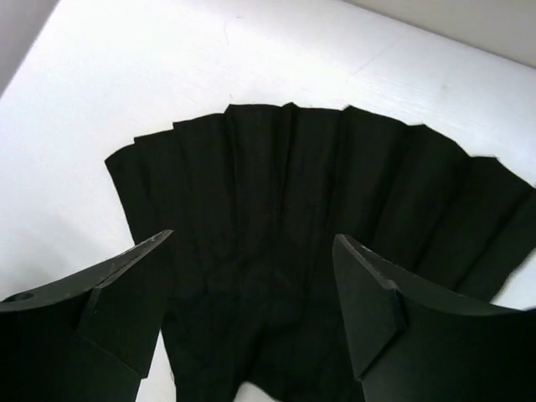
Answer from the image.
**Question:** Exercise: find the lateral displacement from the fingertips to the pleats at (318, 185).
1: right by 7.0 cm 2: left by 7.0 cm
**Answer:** 1: right by 7.0 cm

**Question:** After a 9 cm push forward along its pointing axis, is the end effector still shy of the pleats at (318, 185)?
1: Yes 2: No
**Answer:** 1: Yes

